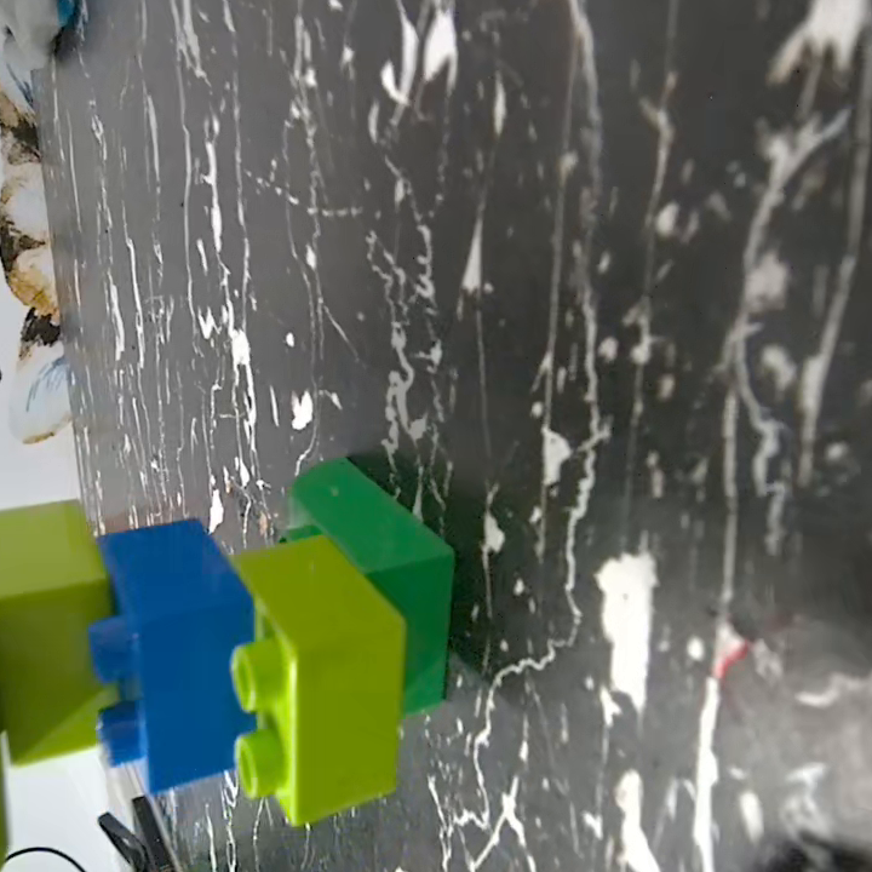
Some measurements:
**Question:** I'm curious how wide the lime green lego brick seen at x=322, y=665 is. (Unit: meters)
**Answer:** Around 0.027 m

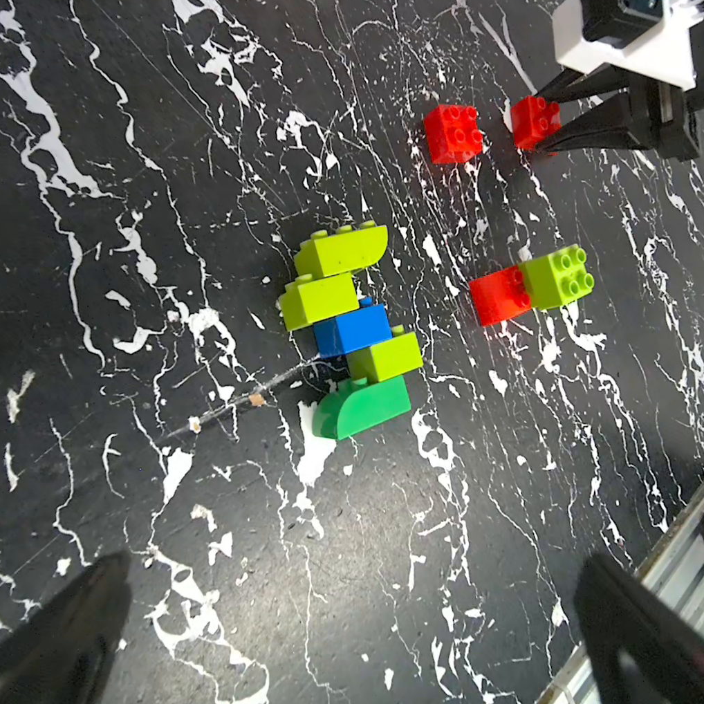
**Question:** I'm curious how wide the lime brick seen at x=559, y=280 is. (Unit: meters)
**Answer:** Around 0.038 m

